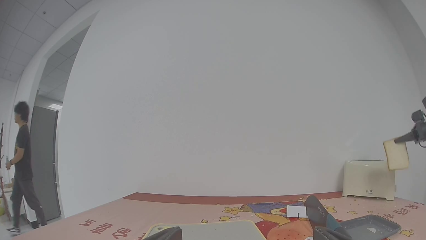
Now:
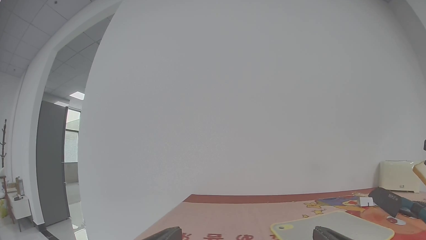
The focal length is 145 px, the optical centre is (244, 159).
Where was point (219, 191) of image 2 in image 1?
[158, 190]
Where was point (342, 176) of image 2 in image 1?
[292, 177]
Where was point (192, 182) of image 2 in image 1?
[136, 181]
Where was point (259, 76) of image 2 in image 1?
[196, 75]
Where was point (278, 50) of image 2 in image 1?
[219, 45]
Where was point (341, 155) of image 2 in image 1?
[290, 154]
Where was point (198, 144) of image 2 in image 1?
[140, 145]
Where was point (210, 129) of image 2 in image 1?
[150, 131]
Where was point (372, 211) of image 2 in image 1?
[293, 226]
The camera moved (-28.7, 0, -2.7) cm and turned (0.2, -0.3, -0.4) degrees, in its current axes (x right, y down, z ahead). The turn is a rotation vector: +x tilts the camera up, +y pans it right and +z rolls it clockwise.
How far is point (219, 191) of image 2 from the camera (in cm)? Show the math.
Same point in image 1: (158, 190)
Lens distortion: too large to triangulate
Depth by eye ≈ 63.5 cm
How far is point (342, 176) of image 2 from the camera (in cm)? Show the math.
Same point in image 1: (292, 177)
Lens distortion: too large to triangulate
Depth by eye ≈ 65.7 cm
